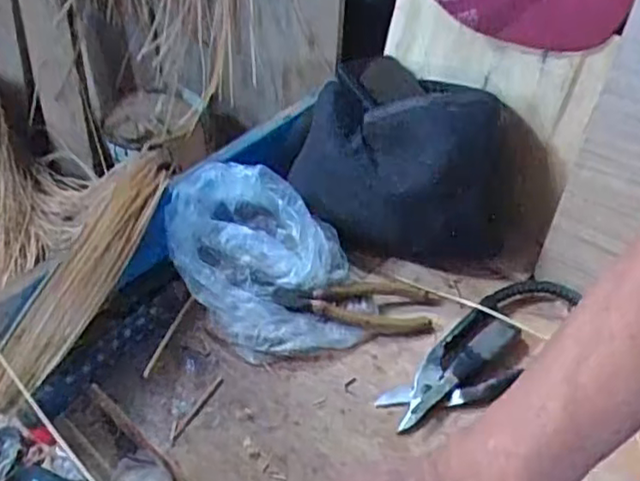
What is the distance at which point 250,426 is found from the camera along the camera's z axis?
54.2 cm

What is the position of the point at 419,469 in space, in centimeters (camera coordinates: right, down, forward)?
(5.1, 11.7, 32.8)

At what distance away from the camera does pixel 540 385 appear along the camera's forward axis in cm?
31.1

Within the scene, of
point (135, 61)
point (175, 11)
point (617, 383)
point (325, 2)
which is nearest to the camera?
point (617, 383)

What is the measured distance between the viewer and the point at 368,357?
1.939ft

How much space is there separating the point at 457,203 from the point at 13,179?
96.9 centimetres

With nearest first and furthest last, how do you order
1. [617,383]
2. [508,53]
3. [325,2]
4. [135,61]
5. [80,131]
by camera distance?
[617,383], [508,53], [325,2], [135,61], [80,131]

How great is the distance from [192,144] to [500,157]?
51.9 centimetres

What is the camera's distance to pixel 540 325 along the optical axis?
1.989 feet

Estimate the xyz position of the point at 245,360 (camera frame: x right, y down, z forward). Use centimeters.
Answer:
(-6.8, 11.0, 58.9)

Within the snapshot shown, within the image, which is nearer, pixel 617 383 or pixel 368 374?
pixel 617 383

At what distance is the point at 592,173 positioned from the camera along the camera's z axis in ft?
1.897

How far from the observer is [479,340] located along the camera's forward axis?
587mm

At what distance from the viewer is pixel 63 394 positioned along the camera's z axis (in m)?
0.561

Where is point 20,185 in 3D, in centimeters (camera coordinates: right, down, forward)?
(-59.6, -11.0, 127.3)

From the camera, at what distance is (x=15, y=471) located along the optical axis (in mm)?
834

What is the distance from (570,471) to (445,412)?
9.65 inches

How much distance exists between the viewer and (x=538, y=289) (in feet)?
2.044

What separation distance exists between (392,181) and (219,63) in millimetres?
457

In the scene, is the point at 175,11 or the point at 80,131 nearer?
the point at 175,11

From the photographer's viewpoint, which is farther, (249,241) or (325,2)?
(325,2)

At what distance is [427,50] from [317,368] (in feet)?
1.236

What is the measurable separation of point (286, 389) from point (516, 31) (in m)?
0.487
